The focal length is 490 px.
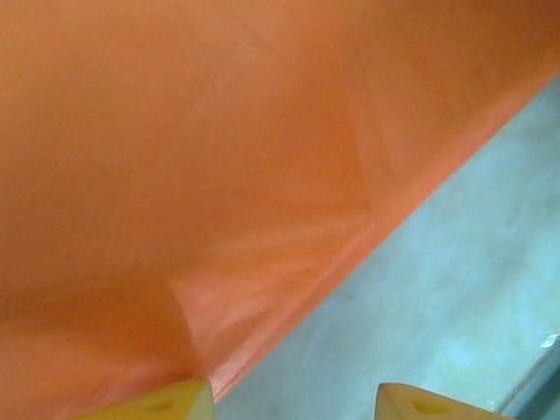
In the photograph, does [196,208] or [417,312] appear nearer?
[196,208]

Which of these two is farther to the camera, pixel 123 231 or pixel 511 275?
pixel 511 275

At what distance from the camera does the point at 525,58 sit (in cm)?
12.9

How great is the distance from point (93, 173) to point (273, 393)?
0.236 feet

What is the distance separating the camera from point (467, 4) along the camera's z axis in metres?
0.12

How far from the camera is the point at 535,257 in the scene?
0.16 metres

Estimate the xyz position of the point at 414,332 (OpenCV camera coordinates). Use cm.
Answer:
(3.9, 3.6, 14.2)

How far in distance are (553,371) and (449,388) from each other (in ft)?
0.18

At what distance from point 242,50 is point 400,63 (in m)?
0.04

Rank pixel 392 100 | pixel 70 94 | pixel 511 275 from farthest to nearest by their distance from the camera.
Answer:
pixel 511 275 > pixel 392 100 > pixel 70 94

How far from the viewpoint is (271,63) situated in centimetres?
10.2

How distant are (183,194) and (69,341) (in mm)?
35

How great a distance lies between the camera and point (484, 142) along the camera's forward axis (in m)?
0.14

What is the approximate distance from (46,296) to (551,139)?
14.4 cm

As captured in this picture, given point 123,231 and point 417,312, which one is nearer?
point 123,231

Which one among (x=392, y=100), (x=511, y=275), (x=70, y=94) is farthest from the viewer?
(x=511, y=275)

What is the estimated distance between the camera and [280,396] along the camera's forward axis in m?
0.13

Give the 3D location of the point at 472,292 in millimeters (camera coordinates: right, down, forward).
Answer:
(59, 25, 149)

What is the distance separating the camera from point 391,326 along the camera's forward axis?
0.14 meters

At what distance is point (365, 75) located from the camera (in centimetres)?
11.2

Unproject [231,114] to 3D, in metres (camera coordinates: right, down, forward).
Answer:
(-0.010, -0.019, 0.101)

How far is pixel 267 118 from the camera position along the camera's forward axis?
0.10 m

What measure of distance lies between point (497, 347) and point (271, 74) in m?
0.12
